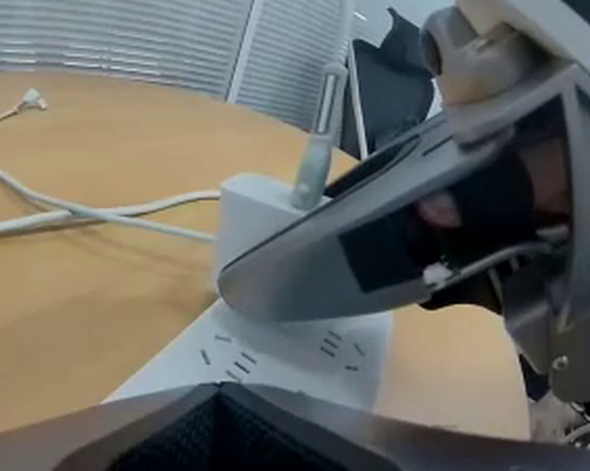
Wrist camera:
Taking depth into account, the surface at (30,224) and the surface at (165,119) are 32.5 cm apart.
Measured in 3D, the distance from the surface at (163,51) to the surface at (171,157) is 60.6 cm.
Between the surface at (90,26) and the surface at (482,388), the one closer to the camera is the surface at (482,388).
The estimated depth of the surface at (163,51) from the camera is 71.4 cm.
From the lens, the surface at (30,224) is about 15.0 cm away.
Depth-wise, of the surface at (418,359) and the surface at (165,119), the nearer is the surface at (418,359).
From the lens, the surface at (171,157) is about 31.8 cm away.
